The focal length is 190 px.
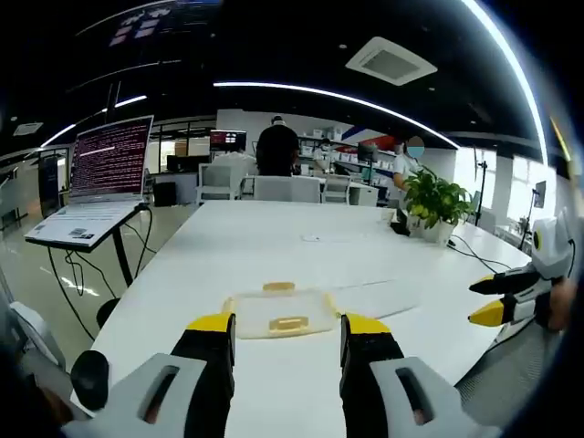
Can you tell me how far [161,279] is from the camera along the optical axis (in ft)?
1.161

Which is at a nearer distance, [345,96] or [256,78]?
[256,78]

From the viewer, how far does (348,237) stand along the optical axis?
694 millimetres

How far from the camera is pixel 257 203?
3.638 feet

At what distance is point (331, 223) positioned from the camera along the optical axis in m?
0.851

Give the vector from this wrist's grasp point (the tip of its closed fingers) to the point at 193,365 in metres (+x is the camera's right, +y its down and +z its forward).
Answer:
(-0.033, 0.002, -0.072)

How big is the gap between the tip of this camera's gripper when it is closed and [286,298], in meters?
0.249

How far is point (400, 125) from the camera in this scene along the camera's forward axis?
16.090ft

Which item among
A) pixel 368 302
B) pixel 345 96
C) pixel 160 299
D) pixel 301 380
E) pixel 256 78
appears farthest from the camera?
pixel 345 96

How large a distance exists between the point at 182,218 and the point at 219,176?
154.2cm

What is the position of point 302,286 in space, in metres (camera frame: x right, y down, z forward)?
(0.031, 0.129, 0.397)

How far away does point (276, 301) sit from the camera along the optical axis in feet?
1.136

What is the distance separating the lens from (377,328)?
8.0cm

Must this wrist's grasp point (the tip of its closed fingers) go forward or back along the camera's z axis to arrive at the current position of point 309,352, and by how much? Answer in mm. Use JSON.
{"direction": "forward", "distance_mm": 113}

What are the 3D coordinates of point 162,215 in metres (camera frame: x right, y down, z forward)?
(-2.501, -0.209, 3.269)

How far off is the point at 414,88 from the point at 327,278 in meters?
4.446

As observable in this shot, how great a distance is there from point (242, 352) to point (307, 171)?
5.696m

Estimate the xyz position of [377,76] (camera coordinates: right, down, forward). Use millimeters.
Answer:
(1464, -2462, 2186)

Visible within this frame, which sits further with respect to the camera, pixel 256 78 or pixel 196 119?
pixel 196 119

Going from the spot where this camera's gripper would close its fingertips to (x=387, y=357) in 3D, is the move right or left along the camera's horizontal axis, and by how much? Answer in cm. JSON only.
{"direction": "right", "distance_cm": 4.3}

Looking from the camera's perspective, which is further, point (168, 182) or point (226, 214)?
point (168, 182)

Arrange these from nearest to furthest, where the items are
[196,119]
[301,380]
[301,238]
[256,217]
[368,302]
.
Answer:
1. [301,380]
2. [368,302]
3. [301,238]
4. [256,217]
5. [196,119]

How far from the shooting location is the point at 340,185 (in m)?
3.291

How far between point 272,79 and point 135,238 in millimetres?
4100

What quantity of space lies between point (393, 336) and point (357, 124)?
6.520 m

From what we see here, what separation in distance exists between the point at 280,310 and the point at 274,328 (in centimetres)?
6.4

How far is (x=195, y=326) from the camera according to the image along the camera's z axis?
82mm
